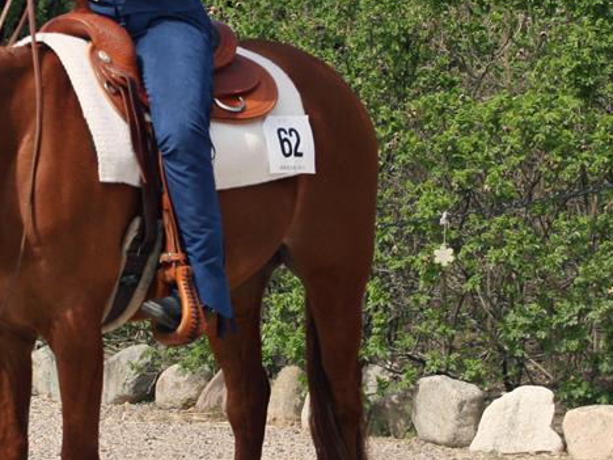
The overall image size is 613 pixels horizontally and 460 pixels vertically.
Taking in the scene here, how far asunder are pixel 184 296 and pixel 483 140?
7.00 m

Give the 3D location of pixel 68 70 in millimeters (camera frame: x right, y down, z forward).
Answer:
(-737, -495, 12748)

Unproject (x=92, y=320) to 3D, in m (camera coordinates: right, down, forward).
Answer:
(-0.65, 0.27, 12.48)

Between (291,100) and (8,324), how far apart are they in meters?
2.00

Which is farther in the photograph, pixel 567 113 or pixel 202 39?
pixel 567 113

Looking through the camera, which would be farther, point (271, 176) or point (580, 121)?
point (580, 121)

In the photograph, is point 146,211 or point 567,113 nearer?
point 146,211

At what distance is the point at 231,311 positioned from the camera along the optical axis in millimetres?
13030

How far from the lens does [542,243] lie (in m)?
19.3

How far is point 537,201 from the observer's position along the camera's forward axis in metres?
19.7

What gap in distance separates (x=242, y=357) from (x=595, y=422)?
13.1 ft

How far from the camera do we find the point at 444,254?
749 inches

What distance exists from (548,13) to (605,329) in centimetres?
552

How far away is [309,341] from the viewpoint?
14591 mm

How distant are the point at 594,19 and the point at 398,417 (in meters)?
3.73

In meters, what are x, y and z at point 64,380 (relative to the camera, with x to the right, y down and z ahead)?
(-0.73, 0.46, 12.43)

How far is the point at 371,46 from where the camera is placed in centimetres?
2199

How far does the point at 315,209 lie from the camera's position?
14.3 metres

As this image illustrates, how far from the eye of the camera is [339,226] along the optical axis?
14.5 meters

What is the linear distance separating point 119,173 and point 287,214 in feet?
5.26

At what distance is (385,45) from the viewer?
71.6 ft
